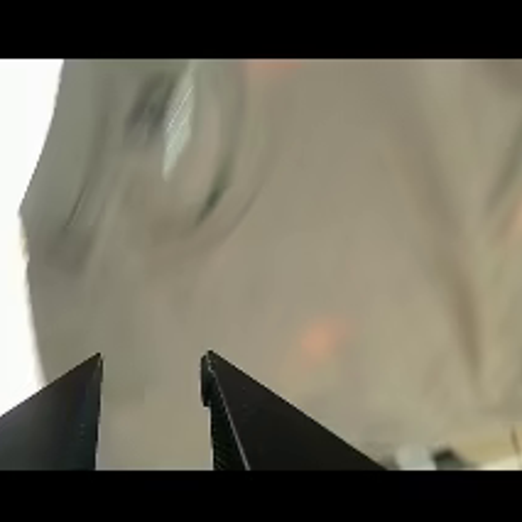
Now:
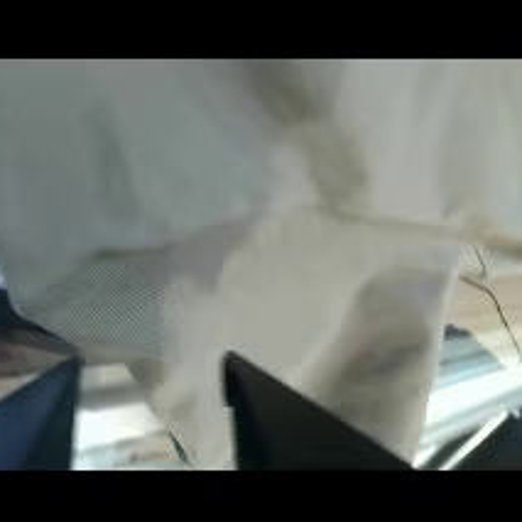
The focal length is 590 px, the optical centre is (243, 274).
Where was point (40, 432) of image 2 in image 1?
on the gripper
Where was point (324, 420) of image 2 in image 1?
on the gripper
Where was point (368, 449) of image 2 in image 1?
on the gripper
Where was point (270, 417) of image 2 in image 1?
on the gripper
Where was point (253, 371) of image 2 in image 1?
on the gripper
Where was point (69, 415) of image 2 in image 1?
on the gripper
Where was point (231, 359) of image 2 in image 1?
on the gripper
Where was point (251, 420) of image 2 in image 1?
on the gripper
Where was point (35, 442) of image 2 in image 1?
on the gripper
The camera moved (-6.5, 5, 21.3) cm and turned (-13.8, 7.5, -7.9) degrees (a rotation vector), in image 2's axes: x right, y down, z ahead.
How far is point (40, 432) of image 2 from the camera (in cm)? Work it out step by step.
Same point in image 1: it moves with the camera, so can't triangulate
Depth by eye ≈ 12.1 cm
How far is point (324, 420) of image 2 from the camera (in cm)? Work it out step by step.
Same point in image 1: it moves with the camera, so can't triangulate
Depth by eye ≈ 11.9 cm
